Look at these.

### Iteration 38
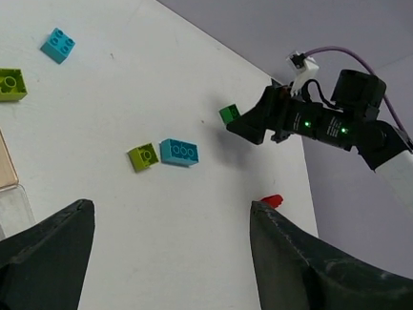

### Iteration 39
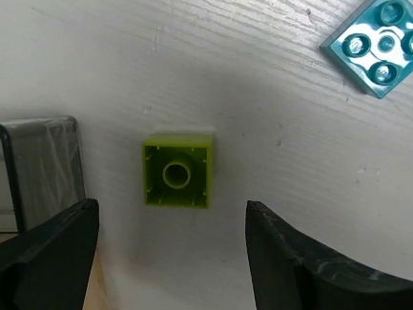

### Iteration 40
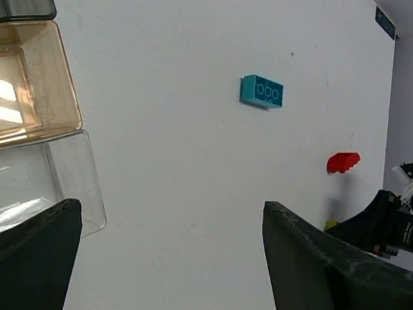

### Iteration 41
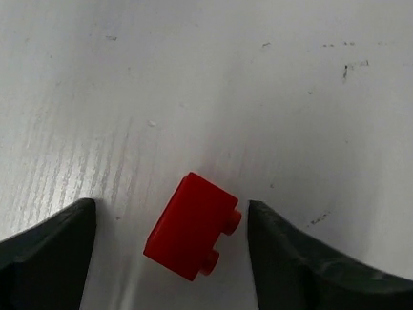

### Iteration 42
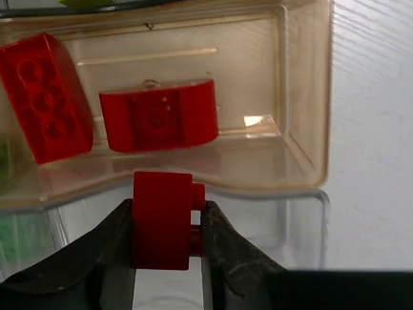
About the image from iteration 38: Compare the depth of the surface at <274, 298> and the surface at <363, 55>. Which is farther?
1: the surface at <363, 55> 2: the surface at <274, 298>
1
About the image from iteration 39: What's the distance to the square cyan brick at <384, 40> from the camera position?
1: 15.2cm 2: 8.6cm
1
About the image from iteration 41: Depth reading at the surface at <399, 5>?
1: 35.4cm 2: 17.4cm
2
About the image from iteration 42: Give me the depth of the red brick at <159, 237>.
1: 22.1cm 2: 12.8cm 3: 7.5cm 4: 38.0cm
2
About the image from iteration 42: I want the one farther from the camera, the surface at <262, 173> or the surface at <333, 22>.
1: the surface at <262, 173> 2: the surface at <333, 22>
2
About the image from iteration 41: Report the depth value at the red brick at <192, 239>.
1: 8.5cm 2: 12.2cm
2
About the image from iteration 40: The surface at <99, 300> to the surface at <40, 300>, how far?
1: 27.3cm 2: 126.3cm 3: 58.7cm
1
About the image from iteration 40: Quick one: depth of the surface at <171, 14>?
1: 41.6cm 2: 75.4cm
1
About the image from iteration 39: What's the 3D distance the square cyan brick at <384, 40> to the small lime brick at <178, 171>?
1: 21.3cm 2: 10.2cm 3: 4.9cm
2
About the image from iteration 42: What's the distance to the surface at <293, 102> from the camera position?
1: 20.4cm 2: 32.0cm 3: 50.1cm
1
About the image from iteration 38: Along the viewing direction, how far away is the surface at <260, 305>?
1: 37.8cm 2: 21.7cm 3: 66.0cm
3
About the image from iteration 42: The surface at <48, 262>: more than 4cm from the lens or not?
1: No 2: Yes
2
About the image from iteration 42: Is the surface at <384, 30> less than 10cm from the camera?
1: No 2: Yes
1
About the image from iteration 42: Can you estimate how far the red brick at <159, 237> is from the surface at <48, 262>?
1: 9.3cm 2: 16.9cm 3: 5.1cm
3
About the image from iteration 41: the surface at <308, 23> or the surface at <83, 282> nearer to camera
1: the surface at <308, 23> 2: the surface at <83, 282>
2
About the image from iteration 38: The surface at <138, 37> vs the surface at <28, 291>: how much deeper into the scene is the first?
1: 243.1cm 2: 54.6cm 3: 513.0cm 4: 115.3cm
2
